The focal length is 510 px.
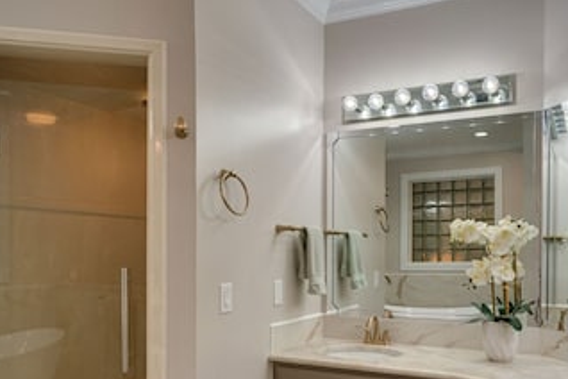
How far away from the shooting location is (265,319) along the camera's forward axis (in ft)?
8.20

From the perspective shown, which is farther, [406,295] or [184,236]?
[406,295]

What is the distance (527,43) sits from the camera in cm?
260

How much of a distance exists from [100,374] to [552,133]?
244 cm

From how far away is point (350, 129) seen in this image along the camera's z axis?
120 inches

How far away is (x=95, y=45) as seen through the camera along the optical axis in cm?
218

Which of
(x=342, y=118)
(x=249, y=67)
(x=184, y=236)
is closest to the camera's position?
(x=184, y=236)

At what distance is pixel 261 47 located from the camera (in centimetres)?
265

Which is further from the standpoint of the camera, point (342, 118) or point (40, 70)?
point (342, 118)

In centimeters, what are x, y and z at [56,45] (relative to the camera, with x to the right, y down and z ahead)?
(-85, -53, 215)

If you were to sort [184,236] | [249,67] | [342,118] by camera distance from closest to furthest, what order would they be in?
[184,236] → [249,67] → [342,118]

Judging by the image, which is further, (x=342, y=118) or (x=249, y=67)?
(x=342, y=118)

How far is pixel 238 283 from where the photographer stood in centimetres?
233

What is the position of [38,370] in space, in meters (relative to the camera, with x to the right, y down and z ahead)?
(-1.08, 0.81, 2.29)

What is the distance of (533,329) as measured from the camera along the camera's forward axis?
2351mm

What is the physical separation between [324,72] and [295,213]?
3.04 ft

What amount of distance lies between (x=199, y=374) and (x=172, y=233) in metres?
0.58

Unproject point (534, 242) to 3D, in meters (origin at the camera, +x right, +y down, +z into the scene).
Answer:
(1.26, 0.26, 2.41)

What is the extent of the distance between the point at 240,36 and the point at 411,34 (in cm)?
102

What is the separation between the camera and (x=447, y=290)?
2.67 meters

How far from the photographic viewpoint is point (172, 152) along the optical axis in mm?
2142

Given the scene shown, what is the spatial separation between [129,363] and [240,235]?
0.75 meters

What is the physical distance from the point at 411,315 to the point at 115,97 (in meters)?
1.86
